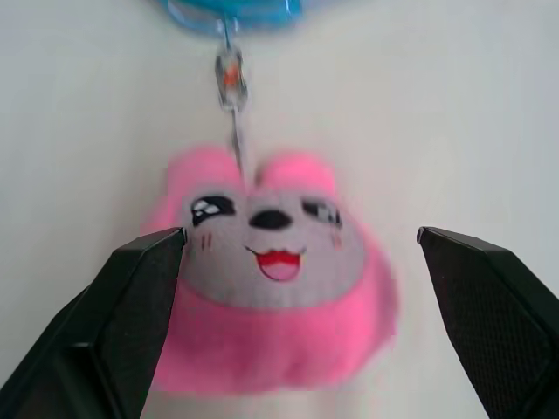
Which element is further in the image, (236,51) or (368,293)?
(236,51)

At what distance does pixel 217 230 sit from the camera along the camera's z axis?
0.107m

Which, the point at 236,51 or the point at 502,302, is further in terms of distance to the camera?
the point at 236,51

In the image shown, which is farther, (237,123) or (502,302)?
(237,123)

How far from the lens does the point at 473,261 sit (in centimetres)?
7.6

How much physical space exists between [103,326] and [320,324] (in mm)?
59

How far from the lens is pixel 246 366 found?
0.092 metres

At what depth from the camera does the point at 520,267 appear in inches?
2.71

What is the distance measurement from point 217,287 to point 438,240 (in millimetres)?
61

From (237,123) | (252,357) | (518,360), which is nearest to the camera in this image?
(518,360)

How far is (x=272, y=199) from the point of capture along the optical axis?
0.370 feet

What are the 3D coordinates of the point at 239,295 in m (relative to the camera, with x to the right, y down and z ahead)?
(-0.010, 0.024, 0.098)

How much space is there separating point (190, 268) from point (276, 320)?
2.8 centimetres

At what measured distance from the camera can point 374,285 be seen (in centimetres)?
10.6

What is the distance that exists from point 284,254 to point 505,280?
5.7cm

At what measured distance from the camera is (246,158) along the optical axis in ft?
0.561

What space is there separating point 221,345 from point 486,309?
6.4 cm

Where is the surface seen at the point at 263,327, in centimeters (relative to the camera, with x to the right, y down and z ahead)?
(-0.3, 3.2, 9.4)

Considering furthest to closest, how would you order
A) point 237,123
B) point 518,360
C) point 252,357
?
point 237,123 > point 252,357 > point 518,360

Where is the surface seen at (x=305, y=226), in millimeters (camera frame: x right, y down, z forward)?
(10, 6, 114)

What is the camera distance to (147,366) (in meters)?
0.072

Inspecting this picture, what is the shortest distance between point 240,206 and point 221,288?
2.9cm

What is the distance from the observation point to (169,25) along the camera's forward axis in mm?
199
